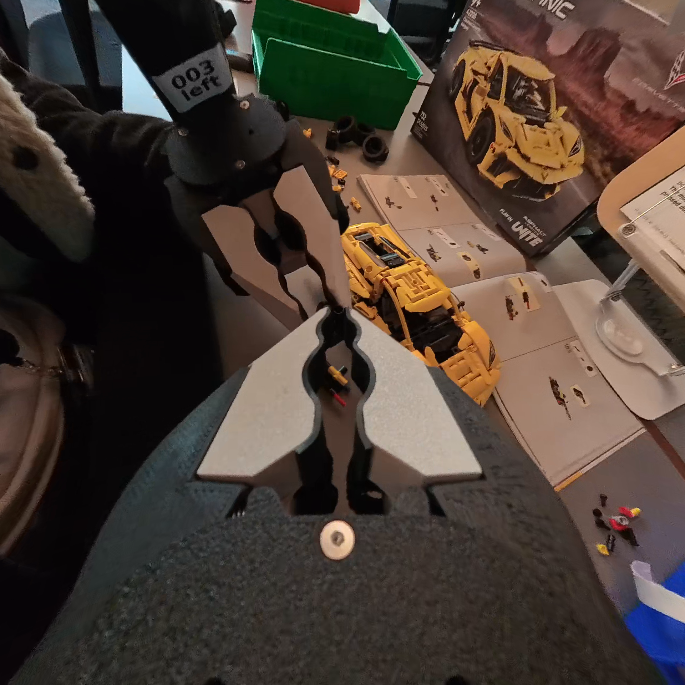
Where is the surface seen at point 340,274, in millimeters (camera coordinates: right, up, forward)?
(-1, 38, 163)

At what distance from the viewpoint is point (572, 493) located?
0.309 metres

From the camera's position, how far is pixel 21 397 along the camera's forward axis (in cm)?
22.8

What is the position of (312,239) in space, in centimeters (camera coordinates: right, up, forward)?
(-1.7, 5.8, 16.3)

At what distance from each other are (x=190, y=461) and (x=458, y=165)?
66.9 cm

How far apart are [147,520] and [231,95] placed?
225 millimetres

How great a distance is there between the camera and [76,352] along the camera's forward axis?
0.276 metres

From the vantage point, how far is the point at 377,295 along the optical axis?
12.65 inches

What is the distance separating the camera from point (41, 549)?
8.67 inches

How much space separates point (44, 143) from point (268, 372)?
24.6 cm

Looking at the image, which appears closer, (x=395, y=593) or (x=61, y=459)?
(x=395, y=593)

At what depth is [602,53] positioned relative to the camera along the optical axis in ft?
1.188

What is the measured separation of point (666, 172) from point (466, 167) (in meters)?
0.288

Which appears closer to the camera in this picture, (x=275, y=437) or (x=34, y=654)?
(x=34, y=654)

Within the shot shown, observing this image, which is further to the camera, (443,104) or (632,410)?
(443,104)

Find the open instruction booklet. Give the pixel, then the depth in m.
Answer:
(526, 333), 0.397 m

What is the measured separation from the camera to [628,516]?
307 mm

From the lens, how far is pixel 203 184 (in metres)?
0.166
